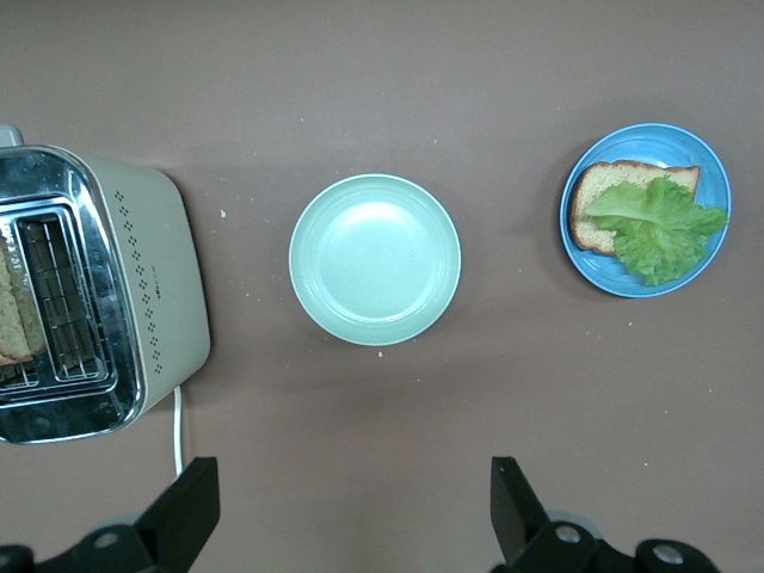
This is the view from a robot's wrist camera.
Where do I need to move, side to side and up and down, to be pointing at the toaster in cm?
left: 22.3 centimetres, up: 7.2 centimetres
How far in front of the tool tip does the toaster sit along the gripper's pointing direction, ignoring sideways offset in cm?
21.6 centimetres
